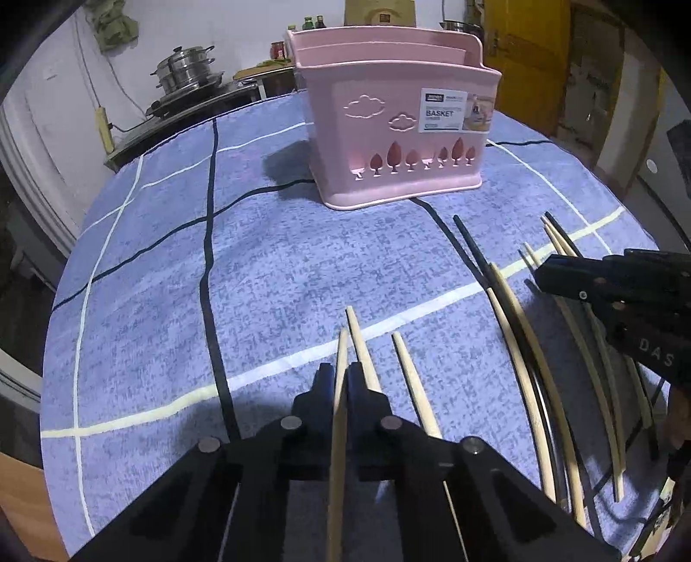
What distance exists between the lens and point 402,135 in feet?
0.499

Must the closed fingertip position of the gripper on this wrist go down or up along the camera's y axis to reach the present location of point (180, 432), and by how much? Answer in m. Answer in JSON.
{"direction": "down", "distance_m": 0.036}

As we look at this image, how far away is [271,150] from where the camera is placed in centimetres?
26.2

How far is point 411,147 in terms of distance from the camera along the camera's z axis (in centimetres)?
16.2

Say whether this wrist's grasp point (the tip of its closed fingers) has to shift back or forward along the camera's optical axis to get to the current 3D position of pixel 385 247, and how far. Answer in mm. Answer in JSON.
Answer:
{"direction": "forward", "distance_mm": 34}

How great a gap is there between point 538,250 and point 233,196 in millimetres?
260

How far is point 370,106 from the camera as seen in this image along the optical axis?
0.425ft

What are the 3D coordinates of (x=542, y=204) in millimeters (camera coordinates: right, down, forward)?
(185, -91, 182)

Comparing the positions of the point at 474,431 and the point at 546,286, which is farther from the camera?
the point at 546,286

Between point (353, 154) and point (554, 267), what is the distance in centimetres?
14.8

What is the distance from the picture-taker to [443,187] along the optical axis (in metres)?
0.192

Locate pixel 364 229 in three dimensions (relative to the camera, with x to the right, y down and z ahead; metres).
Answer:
(0.015, -0.049, 0.175)

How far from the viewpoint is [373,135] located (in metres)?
0.149

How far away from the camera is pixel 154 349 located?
5.48 inches

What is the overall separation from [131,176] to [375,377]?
50.6 cm

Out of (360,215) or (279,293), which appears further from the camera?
(360,215)

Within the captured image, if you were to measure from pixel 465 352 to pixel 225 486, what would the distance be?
122 millimetres

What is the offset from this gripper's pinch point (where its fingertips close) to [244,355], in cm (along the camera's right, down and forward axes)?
(-5.2, -0.6, 0.4)

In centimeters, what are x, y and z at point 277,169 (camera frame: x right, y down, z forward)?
(-6.5, -13.1, 23.3)

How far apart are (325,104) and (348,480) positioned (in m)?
0.199

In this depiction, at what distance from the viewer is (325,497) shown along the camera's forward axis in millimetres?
95

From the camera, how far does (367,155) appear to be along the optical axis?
0.161 metres

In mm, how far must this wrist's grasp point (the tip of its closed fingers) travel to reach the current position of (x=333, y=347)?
13

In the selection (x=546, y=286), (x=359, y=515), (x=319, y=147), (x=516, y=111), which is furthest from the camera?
(x=516, y=111)

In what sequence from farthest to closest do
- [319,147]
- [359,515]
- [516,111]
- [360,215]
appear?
[516,111] → [360,215] → [319,147] → [359,515]

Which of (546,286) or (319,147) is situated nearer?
(546,286)

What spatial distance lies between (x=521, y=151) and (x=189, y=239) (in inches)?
15.04
